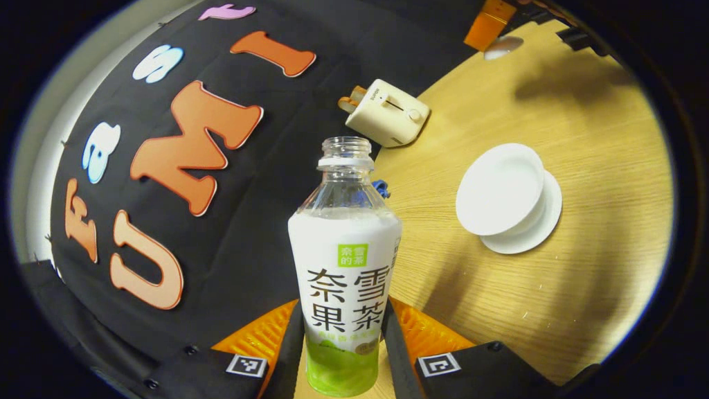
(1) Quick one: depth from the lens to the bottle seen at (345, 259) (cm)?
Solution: 8.9 cm
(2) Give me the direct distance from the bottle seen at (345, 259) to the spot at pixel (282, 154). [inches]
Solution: 21.9 in
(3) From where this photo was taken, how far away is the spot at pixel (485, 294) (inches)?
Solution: 6.5 in
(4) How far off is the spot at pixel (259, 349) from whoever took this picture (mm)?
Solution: 72 mm
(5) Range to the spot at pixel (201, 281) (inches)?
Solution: 19.1 in
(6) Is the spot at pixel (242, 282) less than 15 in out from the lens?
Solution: no
